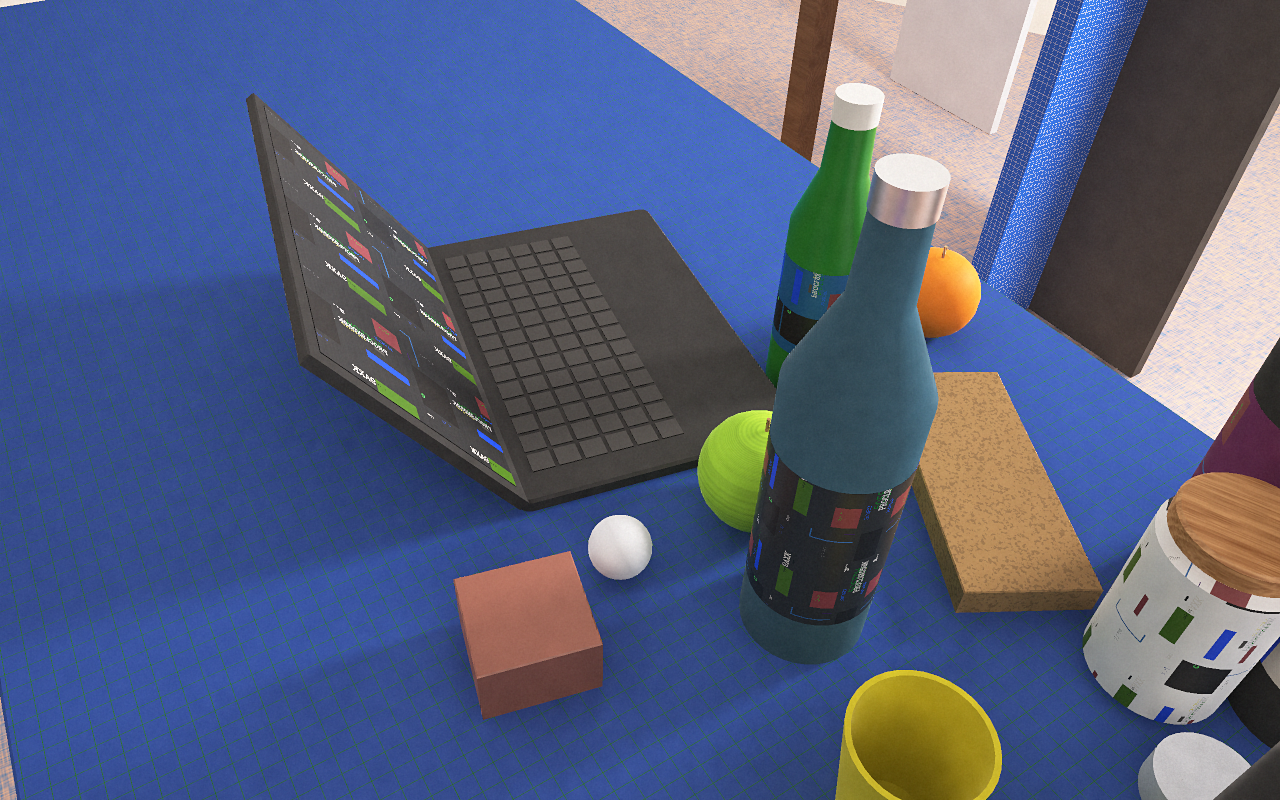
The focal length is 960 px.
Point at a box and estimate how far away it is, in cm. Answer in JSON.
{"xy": [996, 507], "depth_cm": 62.7}
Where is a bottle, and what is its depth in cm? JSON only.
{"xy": [826, 222], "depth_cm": 63.0}
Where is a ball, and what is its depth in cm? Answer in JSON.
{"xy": [620, 547], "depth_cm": 57.5}
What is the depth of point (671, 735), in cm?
52.6
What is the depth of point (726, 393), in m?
0.71
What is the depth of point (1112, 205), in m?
2.07
